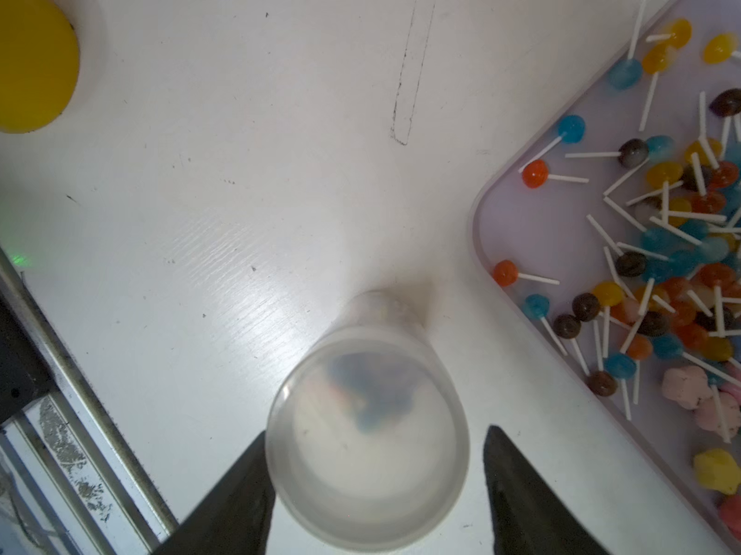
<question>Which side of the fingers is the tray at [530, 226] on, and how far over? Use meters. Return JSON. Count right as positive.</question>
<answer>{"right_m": 0.094}</answer>
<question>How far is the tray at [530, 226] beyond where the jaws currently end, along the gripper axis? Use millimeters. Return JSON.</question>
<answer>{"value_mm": 119}</answer>
